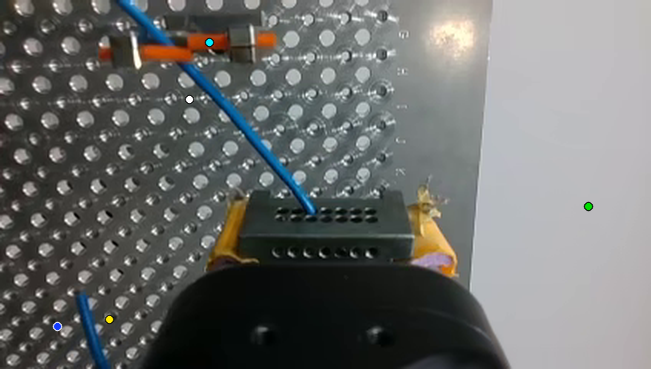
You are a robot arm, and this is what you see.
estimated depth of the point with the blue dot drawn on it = 31 centimetres
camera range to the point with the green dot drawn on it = 31 centimetres
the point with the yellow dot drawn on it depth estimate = 31 centimetres
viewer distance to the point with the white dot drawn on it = 26 centimetres
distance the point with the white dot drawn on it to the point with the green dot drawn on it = 27 centimetres
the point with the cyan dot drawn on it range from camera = 10 centimetres
